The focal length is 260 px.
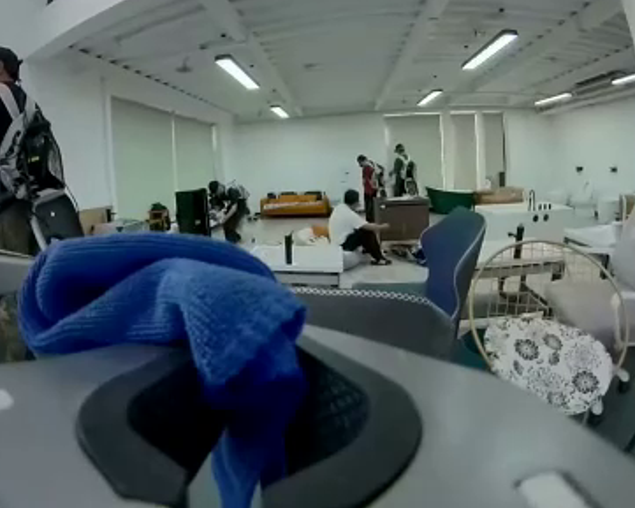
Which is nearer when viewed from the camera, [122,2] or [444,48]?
[122,2]

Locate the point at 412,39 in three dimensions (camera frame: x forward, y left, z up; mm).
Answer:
(2500, -1257, 2414)

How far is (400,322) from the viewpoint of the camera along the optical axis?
0.481m

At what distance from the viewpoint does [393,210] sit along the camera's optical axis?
398.3 cm

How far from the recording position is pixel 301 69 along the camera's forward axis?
3458 millimetres

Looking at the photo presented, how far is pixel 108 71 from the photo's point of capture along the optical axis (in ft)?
7.116

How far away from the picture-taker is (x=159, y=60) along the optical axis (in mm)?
2415

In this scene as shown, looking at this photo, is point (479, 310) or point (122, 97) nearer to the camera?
point (479, 310)

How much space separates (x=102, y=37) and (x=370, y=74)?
3985mm

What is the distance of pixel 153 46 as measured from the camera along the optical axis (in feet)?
6.724

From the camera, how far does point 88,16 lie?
39.66 inches

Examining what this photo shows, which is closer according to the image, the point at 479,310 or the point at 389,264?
the point at 479,310

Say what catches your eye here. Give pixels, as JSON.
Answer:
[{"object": "cloth", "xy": [180, 308]}]

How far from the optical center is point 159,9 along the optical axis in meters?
1.434

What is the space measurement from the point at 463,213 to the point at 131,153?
13.245 feet

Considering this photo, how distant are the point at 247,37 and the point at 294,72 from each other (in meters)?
1.694

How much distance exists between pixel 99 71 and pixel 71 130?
35.72 inches

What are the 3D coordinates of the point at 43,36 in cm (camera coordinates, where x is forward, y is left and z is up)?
(103.5, 239.0, 185.1)
